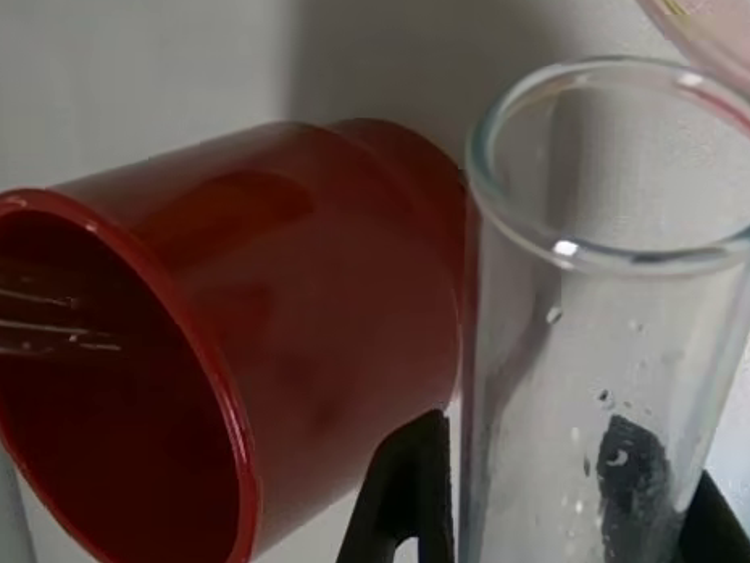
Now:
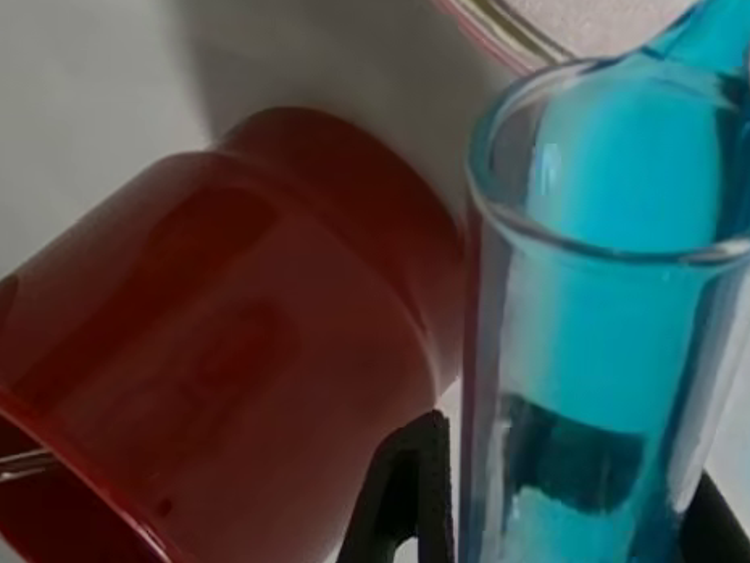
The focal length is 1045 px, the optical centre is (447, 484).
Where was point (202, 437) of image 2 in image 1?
[281, 332]
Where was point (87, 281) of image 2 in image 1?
[198, 185]
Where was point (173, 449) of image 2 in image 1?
[257, 332]
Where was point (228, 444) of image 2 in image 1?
[299, 347]
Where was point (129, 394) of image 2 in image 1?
[228, 275]
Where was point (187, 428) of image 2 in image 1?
[271, 320]
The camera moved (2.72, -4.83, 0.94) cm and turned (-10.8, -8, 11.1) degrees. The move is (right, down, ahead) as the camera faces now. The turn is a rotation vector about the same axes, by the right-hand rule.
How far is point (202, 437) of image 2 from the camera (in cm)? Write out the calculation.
Match in image 1: (281, 332)
Lens distortion: small
Without the rotation = (281, 332) rotated by (10.8, 8, -11.1) degrees = (378, 150)
Disparity in y = 150 - 437 = -287 px
Pixels from centre = 150 - 484 = -334 px
Depth = (focal length * move down - pixels from centre * move ahead) / disparity = (1045 * (-4.83) - (-334) * 0.94) / (-287) = (-5047.35 - (-313.96)) / (-287) = -4733.39 / (-287) = 16.5 cm
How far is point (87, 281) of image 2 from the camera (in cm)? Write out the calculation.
Match in image 1: (198, 185)
Lens distortion: small
Without the rotation = (198, 185) rotated by (10.8, 8, -11.1) degrees = (262, 14)
Disparity in y = 14 - 281 = -267 px
Pixels from centre = 14 - 484 = -470 px
Depth = (focal length * move down - pixels from centre * move ahead) / disparity = (1045 * (-4.83) - (-470) * 0.94) / (-267) = (-5047.35 - (-441.8)) / (-267) = -4605.55 / (-267) = 17.2 cm
